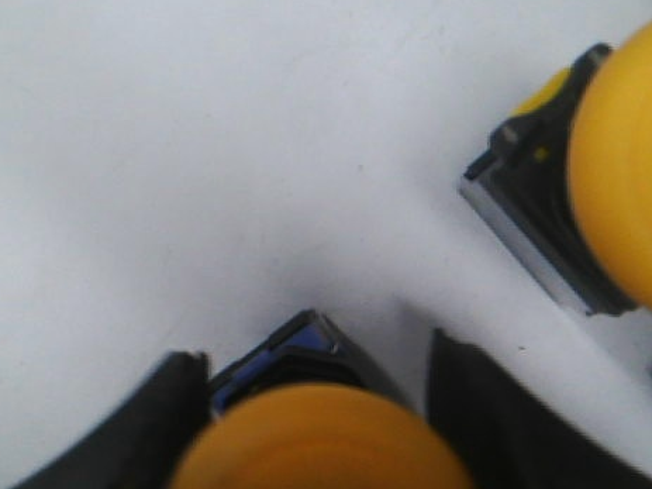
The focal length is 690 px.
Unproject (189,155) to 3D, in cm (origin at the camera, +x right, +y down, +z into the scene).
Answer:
(-3.1, -2.0, 15.4)

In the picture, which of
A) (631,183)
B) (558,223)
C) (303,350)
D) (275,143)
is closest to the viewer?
(631,183)

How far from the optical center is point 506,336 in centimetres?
15.1

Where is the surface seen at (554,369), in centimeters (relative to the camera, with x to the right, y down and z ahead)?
(4.9, 2.7, 15.1)

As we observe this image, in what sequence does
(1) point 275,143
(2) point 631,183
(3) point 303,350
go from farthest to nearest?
(1) point 275,143
(3) point 303,350
(2) point 631,183

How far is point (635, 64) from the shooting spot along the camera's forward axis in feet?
0.252

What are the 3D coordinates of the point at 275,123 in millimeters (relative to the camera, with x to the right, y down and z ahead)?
(-11, -27, 153)

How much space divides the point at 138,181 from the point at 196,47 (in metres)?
0.033

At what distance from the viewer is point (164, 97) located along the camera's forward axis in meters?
0.154

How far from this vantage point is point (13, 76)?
15.5 centimetres

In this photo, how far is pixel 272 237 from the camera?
0.153m

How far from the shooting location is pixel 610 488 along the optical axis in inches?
3.06

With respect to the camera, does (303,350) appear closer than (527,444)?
No

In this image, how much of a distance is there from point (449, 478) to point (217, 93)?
0.329ft

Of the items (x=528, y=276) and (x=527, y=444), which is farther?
(x=528, y=276)

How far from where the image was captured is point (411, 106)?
0.498ft

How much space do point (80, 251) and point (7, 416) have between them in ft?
0.131

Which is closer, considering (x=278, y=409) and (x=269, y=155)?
(x=278, y=409)

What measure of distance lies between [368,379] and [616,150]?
0.282 ft

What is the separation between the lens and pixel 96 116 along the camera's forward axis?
154mm

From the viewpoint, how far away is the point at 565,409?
0.151 meters

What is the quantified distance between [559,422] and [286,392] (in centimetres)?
3.7

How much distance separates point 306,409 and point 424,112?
86mm
